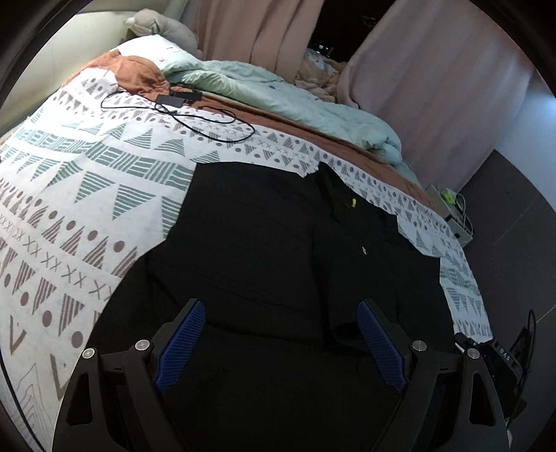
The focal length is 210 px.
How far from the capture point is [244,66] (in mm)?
790

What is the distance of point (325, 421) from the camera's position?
14.3 centimetres

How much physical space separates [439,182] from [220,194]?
166.3cm

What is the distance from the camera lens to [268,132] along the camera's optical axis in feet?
1.647

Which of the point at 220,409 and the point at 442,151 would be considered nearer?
the point at 220,409

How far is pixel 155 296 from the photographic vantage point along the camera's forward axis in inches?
6.70

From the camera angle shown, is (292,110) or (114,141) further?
(292,110)

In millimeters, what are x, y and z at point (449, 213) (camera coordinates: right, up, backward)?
(1123, 184, -1072)

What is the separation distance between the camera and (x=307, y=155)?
502mm

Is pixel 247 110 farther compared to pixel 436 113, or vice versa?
pixel 436 113

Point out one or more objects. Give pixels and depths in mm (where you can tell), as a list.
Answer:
- black garment [264,243]: 258 mm
- pale green duvet [278,90]
- rust-coloured sheet [139,75]

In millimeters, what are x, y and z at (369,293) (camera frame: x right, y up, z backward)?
(108, -63, -235)

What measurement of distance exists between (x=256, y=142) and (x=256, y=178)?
175 millimetres

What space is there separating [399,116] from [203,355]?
151.4 centimetres

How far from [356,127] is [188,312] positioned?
3.234 ft

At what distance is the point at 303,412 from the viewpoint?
14.7 centimetres

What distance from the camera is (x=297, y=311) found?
0.215 m

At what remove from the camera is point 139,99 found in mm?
408
